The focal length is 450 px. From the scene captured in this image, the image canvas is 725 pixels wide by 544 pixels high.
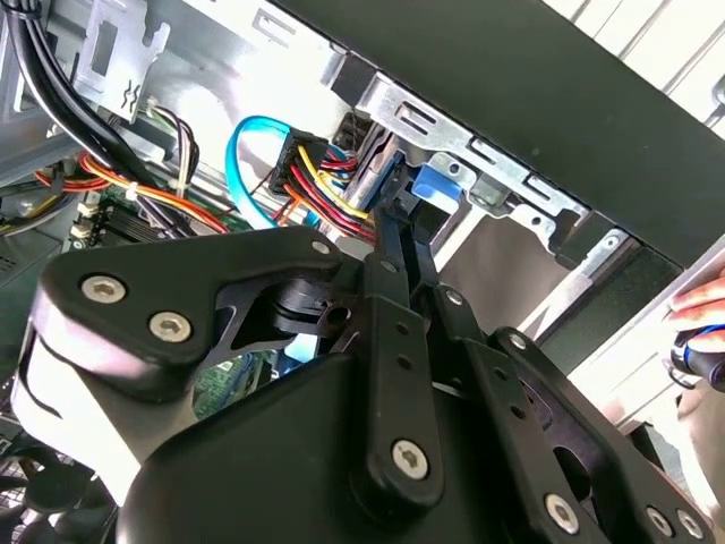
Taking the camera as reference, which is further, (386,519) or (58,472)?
(58,472)

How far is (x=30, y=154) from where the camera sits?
23.0cm

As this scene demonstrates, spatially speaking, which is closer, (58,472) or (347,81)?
(347,81)

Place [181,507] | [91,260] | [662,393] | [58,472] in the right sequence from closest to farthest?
[181,507], [91,260], [58,472], [662,393]

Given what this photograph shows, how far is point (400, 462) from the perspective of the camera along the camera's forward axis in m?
0.064

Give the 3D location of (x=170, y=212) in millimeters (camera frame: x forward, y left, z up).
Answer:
(251, 107, 32)

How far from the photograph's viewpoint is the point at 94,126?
0.201m

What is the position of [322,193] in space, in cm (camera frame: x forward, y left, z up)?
(17.0, 1.5, 2.9)

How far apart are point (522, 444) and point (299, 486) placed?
0.128ft

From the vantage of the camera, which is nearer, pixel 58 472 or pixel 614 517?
pixel 614 517

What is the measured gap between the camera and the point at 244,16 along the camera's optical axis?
0.394 ft

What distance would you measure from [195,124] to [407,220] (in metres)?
0.210

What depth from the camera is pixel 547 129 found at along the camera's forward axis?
128mm

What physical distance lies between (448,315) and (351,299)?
0.026 meters

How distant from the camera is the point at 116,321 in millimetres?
68

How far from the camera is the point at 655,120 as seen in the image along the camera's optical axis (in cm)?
12.6

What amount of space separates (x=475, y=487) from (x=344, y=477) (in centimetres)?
2.3

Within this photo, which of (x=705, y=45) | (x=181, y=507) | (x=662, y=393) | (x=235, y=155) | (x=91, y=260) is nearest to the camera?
(x=181, y=507)

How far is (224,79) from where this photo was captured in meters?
0.288

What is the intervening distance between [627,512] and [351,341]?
5.9 cm

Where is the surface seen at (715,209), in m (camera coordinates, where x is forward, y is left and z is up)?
(0.137, -0.109, 0.019)

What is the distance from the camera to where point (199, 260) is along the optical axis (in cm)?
8.8

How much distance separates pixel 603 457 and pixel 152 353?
0.088m
